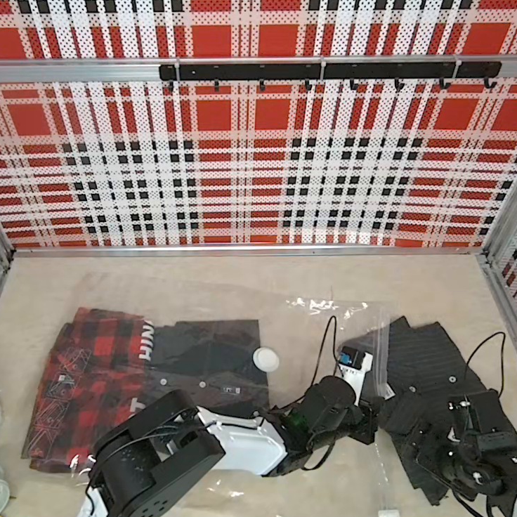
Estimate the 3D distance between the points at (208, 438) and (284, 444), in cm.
19.6
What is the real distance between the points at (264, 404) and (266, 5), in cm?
69.2
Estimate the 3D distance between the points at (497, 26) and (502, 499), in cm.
77.0
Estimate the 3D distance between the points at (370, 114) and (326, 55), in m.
0.161
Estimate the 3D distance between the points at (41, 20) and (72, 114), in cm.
17.7
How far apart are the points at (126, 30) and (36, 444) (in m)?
0.728
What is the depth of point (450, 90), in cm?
98.2
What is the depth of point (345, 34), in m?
0.892
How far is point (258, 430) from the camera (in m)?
0.661
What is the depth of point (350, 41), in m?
0.899
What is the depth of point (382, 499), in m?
0.824
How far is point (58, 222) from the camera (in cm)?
122.4
